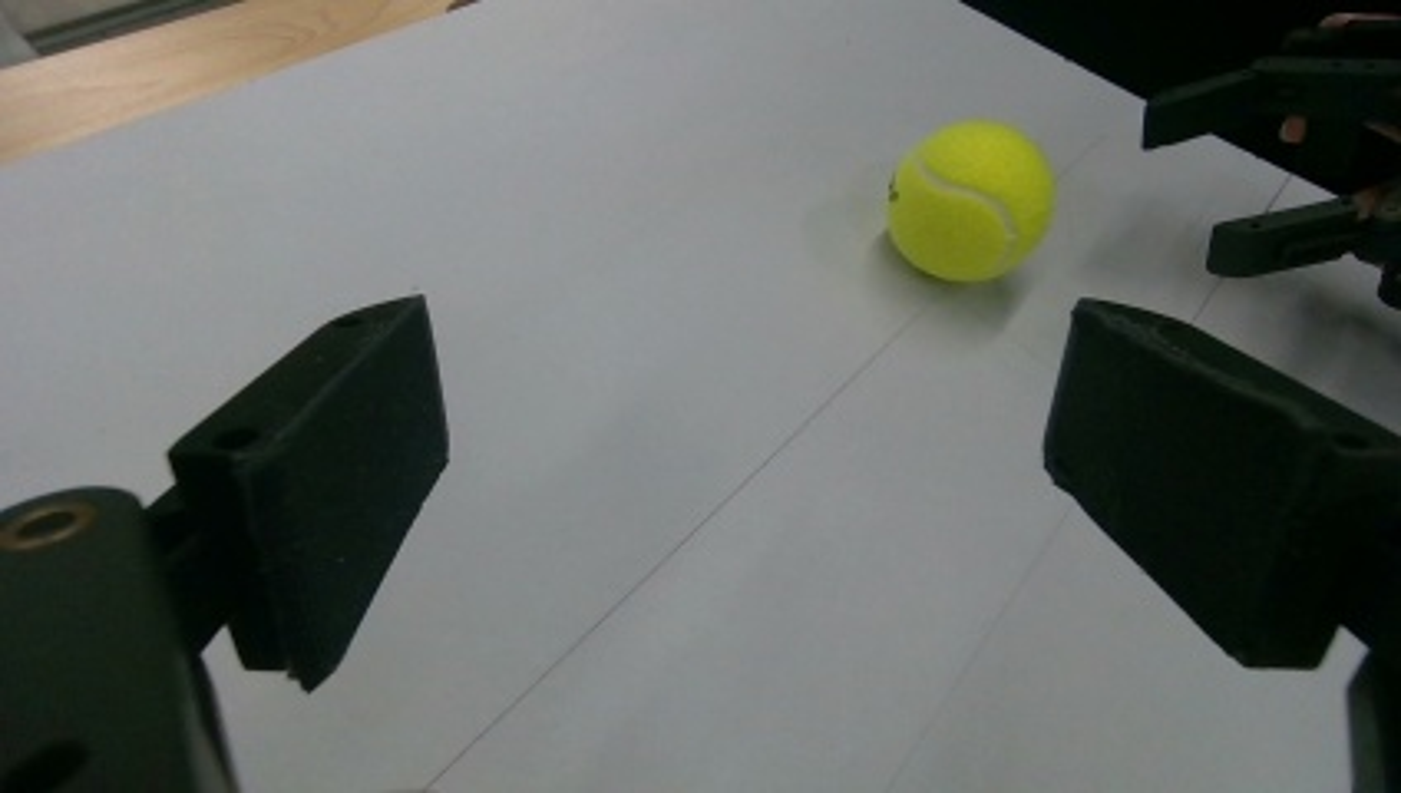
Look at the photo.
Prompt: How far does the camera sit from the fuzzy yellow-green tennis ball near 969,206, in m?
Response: Estimated at 0.277 meters.

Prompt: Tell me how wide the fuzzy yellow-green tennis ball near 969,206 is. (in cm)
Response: 6.2 centimeters or so.

